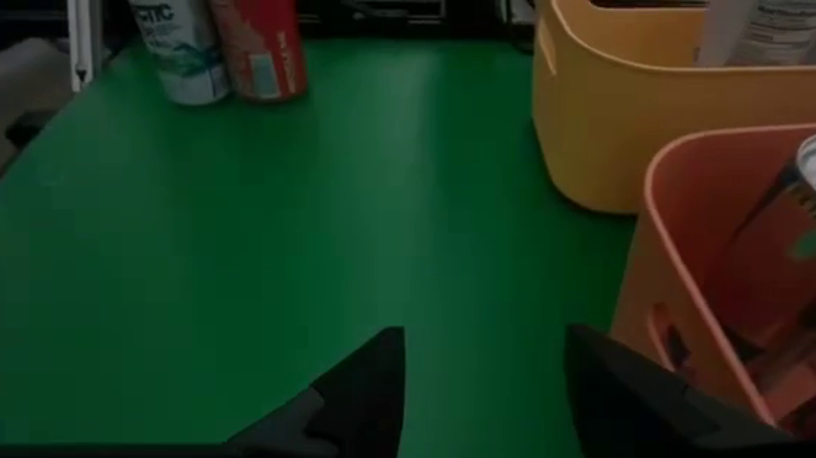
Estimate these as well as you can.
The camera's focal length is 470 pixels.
If the red can at 274,73 and the dark can at 797,282 were lined up directly in front of the lens without changing how far each is from it, which would be at least partly hidden, the dark can at 797,282 or the red can at 274,73?
the red can
Sweeping a ruler's edge bottom-to-top across the picture, which object does it meet first, the red can at 274,73 or the dark can at 797,282?
the dark can
Sweeping a ruler's edge bottom-to-top across the picture, which object does it meet first, the dark can at 797,282 or the white can at 173,21?
the dark can
A shout from the camera bounces off each object. Which of the dark can at 797,282 or the white can at 173,21 sends its echo back quicker?
the dark can
Reading the photo right to left like a line of Arabic text, do you come to the white can at 173,21 before or after the photo's centre?
after
Which is nearer the left edge of the frame, the dark can at 797,282 or the red can at 274,73?
the red can
